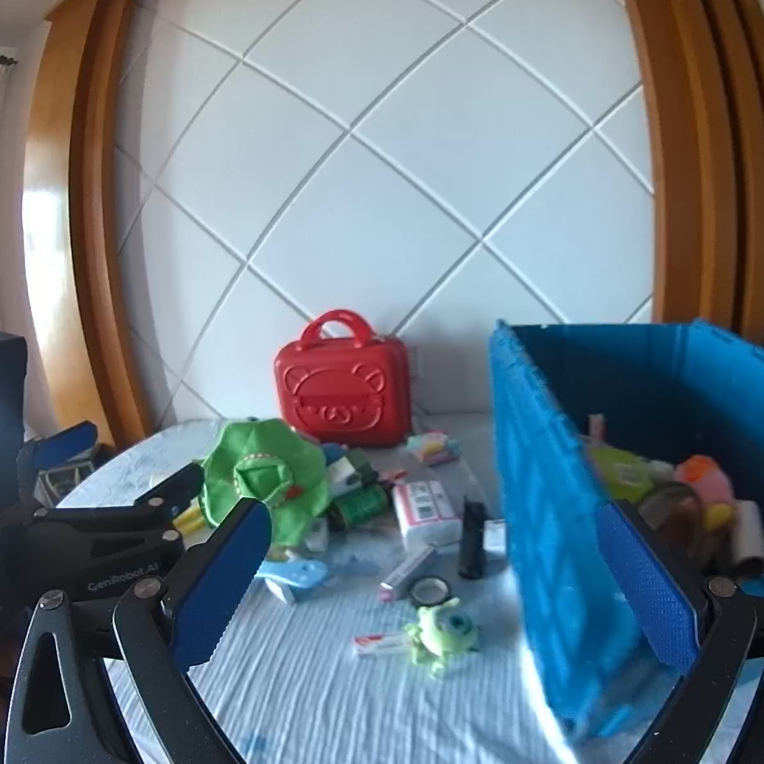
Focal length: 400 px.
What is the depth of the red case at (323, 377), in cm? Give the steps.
Physical size ≈ 29.0 cm
Edge pixels: (275, 377), (409, 377)
Size in the image = 409 - 275 = 134 px
Distance from the camera = focal length · physical size / size in the image = 400 · 29.0 / 134 = 86.6 cm
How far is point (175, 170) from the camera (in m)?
0.796
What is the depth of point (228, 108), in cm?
74.4
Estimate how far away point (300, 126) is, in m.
0.777
